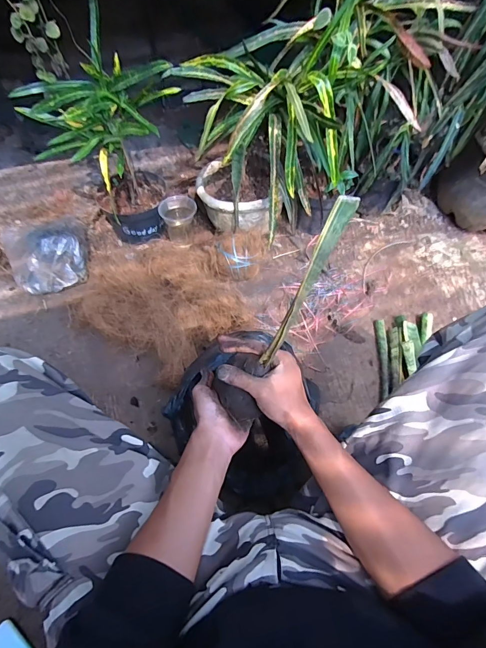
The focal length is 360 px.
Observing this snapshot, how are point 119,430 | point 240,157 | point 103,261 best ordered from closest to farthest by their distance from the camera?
point 119,430 → point 240,157 → point 103,261

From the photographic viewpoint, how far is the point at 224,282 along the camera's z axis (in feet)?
2.77

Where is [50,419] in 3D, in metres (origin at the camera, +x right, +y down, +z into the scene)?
(-0.209, 0.103, 0.371)

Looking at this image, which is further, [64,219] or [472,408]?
[64,219]

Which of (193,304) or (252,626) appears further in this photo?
(193,304)

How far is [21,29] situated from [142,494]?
740 mm

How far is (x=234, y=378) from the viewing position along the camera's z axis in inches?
15.86

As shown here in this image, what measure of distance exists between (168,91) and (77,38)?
0.559ft

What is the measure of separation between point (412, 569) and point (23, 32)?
901mm

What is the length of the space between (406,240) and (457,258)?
13.2 cm

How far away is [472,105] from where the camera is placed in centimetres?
71.9

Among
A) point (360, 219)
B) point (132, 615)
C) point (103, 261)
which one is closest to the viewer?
point (132, 615)

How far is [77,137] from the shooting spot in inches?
27.18

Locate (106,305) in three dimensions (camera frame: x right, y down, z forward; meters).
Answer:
(-0.301, -0.039, 0.773)

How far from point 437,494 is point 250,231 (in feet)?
2.05

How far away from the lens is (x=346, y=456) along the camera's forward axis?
38.5 cm

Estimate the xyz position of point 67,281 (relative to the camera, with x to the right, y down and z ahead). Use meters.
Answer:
(-0.427, -0.102, 0.855)

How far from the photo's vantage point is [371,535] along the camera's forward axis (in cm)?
33.2

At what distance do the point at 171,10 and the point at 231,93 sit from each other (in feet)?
2.10

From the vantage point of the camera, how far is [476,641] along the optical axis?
25.4 cm

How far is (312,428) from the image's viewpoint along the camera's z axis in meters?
0.40

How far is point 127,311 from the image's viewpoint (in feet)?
2.56

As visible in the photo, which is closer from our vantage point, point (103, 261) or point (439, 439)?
point (439, 439)
